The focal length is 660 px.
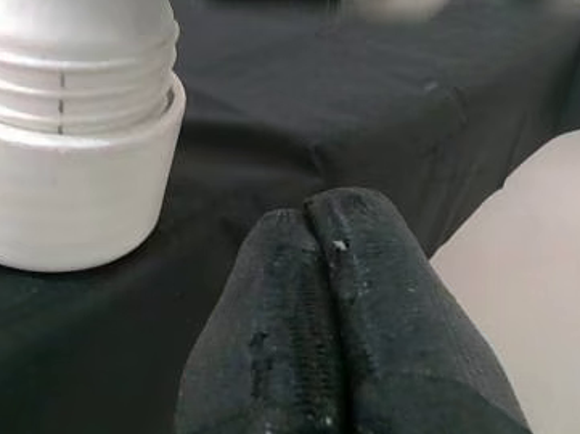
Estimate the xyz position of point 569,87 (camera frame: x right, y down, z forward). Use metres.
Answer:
(0.234, -0.109, 0.543)

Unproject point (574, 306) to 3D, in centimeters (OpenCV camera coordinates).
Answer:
(27.1, 8.4, 63.6)

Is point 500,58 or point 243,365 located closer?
point 243,365

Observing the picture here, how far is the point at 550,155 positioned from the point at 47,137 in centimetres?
52.0

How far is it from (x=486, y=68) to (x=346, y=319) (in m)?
0.362

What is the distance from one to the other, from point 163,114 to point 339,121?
8.8 centimetres

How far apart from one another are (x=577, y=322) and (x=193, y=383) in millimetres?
646

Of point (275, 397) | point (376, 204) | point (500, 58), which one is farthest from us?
point (500, 58)

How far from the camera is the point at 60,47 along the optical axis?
0.509ft

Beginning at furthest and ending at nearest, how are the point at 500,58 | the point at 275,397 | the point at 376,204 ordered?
the point at 500,58, the point at 376,204, the point at 275,397

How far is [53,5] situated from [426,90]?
0.241 metres

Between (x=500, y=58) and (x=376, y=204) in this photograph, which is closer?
(x=376, y=204)

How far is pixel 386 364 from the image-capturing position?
6.3cm

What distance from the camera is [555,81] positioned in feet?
1.632

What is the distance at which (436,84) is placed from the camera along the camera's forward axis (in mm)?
356

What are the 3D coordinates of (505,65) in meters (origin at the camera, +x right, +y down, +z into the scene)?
(0.137, -0.097, 0.412)

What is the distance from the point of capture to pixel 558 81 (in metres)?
0.507

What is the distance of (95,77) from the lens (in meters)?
0.170

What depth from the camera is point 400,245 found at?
7.8 centimetres

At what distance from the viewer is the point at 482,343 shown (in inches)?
2.75

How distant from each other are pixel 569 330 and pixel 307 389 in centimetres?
65.3

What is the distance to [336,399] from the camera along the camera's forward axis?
6.2 cm
